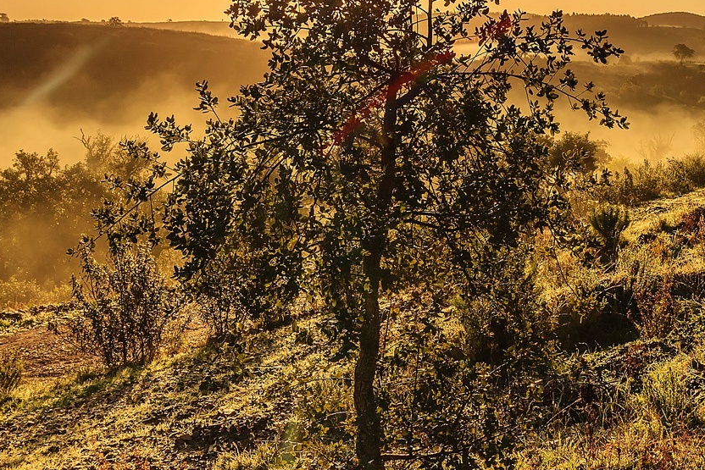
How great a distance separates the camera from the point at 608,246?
11067 millimetres

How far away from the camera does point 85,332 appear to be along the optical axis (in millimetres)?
14245

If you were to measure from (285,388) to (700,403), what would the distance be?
353 cm

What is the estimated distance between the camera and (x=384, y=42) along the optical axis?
412cm

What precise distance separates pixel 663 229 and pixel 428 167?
352 inches

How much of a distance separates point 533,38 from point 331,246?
5.41ft

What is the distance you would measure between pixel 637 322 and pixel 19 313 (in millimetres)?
16657

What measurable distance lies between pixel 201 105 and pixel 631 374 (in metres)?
5.03

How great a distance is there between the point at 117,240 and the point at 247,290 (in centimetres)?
80

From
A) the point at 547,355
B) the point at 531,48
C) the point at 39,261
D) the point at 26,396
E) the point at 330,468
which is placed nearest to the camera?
the point at 531,48

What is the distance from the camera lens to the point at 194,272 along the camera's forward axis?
171 inches

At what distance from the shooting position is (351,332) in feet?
14.5

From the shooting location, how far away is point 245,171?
14.3 ft

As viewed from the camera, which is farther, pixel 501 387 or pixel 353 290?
pixel 501 387

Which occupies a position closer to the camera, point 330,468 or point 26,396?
point 330,468

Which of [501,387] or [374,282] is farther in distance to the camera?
[501,387]

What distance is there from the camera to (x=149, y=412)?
32.9 feet

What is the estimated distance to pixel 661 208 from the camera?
13657mm

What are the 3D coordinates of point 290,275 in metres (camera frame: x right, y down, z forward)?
(-0.32, 0.22, 4.36)

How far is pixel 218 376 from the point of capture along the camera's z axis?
1119 cm

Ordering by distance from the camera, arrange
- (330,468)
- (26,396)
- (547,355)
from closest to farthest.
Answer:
1. (547,355)
2. (330,468)
3. (26,396)

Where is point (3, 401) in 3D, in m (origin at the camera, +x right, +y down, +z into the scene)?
(-5.06, 2.42, 12.14)

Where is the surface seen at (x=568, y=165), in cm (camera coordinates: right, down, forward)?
(133, -43, 410)
